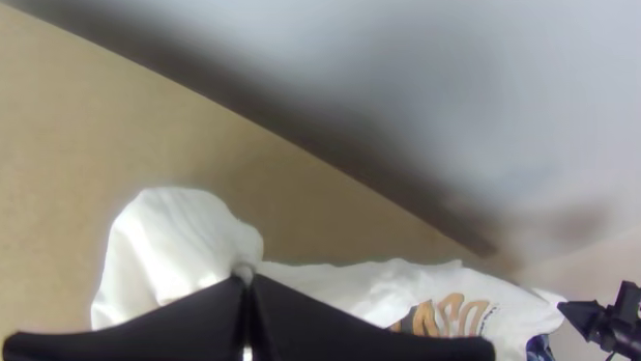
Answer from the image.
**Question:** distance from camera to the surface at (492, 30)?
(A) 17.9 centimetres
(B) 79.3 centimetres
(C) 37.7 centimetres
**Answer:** C

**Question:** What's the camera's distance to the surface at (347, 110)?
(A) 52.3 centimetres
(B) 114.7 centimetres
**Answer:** A

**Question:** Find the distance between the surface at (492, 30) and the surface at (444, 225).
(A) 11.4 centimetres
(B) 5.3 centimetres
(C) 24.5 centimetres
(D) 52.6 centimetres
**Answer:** D

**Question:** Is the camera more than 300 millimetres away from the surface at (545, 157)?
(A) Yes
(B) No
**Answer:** A

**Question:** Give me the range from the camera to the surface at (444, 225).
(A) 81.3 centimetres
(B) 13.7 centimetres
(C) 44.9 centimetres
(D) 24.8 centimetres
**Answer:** A

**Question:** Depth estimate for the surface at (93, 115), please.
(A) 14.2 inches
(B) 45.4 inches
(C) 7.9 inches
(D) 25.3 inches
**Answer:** C

